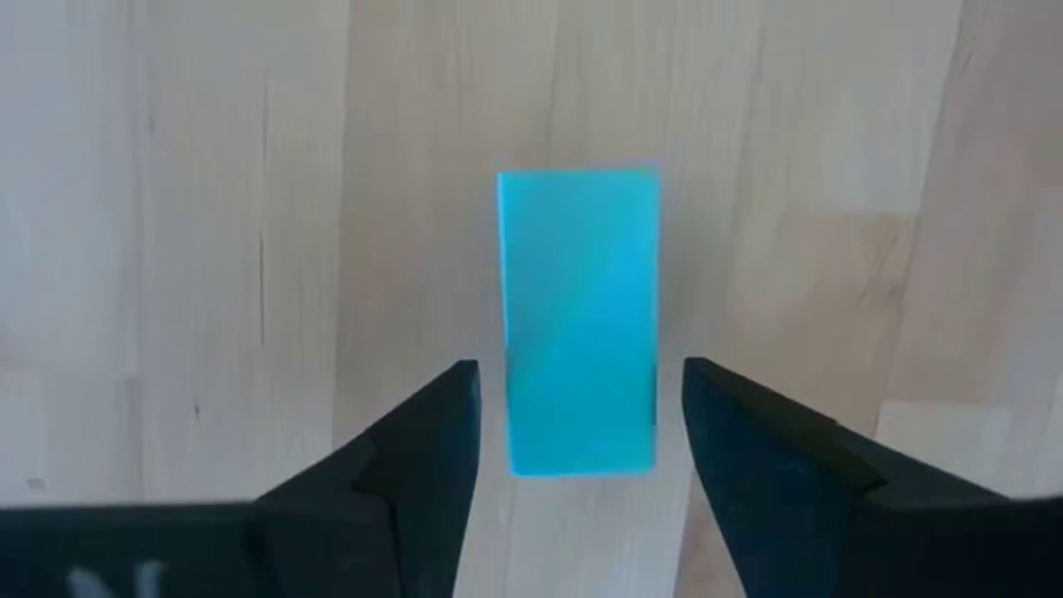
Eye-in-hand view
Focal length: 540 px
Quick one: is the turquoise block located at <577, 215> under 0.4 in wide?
no
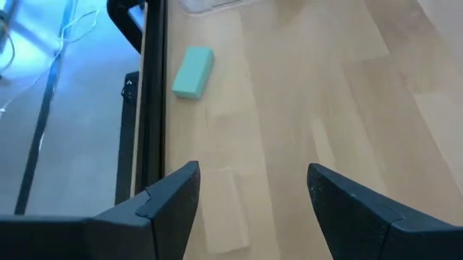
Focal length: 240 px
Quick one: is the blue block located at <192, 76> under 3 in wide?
yes
